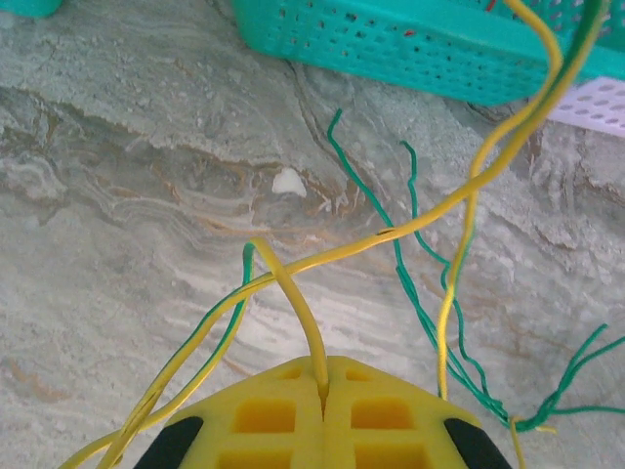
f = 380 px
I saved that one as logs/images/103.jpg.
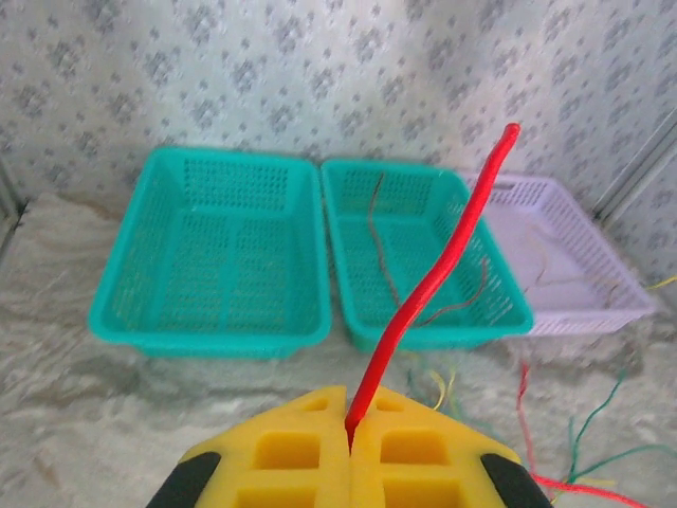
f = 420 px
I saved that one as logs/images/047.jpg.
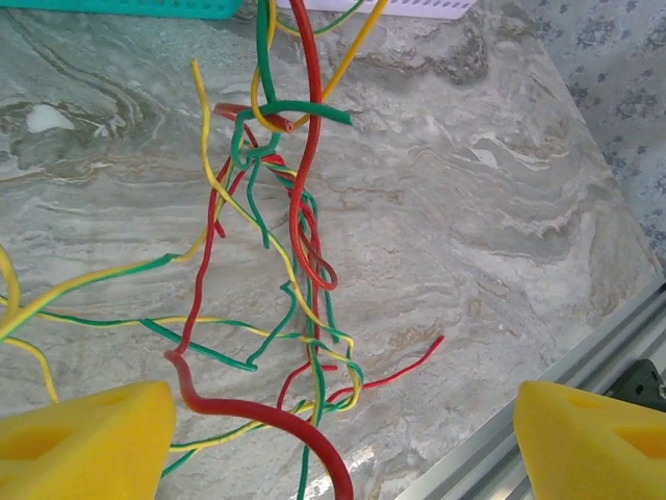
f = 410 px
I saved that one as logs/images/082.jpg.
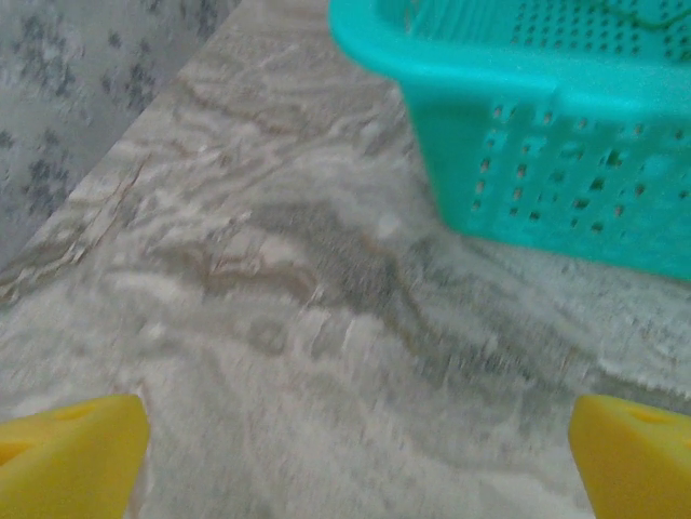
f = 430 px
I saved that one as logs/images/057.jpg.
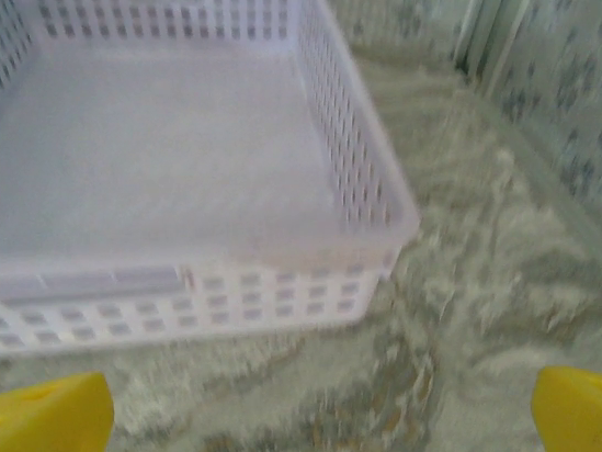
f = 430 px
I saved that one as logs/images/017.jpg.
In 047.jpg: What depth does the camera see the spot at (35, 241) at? Roughly 0.613 m.
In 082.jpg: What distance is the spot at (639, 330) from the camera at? About 0.442 m.
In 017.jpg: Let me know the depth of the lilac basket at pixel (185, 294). Roughly 0.176 m from the viewpoint.
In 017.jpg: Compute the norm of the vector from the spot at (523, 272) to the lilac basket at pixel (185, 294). The distance is about 0.200 m.
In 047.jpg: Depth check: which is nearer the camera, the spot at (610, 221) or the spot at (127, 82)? The spot at (127, 82) is closer to the camera.
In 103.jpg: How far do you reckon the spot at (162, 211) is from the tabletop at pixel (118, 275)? It comes to 0.041 m.
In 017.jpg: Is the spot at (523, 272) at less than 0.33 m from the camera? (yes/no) yes
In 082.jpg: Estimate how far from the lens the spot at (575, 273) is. That's 0.420 m.
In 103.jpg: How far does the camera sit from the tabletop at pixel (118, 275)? It's roughly 0.204 m from the lens.
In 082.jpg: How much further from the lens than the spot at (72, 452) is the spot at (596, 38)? Roughly 0.499 m farther from the camera.
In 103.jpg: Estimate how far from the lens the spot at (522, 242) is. The depth is 0.279 m.
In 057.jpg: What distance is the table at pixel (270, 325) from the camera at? About 0.180 m from the camera.
